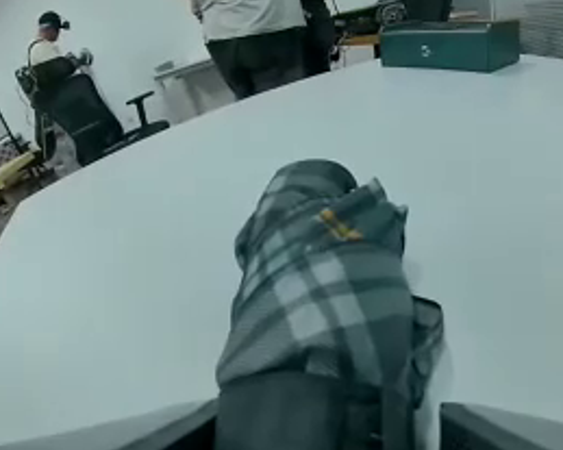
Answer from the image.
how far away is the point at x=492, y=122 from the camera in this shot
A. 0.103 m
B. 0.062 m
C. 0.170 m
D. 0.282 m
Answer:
D. 0.282 m
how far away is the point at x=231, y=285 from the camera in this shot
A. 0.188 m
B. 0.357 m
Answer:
A. 0.188 m
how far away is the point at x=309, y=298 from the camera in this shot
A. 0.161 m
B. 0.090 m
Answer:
B. 0.090 m
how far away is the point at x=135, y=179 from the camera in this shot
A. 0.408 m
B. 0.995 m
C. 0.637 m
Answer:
A. 0.408 m
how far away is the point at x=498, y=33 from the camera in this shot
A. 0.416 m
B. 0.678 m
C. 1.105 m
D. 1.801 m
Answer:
A. 0.416 m
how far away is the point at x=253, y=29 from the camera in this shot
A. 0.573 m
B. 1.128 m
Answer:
B. 1.128 m
